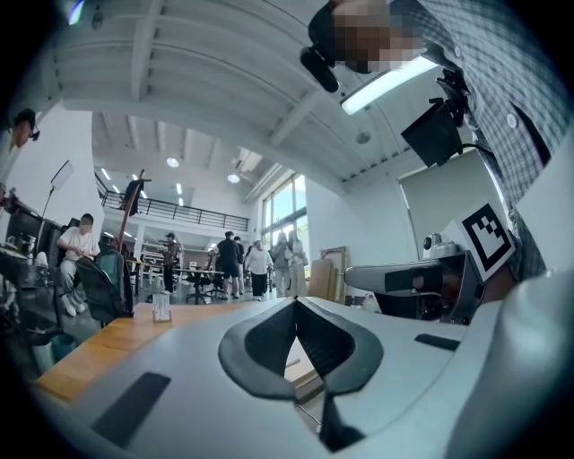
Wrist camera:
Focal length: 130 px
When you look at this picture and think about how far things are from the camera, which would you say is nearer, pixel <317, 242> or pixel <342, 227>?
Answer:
Pixel <342, 227>.
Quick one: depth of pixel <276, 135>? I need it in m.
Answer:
1.60 m.
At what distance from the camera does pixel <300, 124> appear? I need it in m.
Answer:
1.59 m.
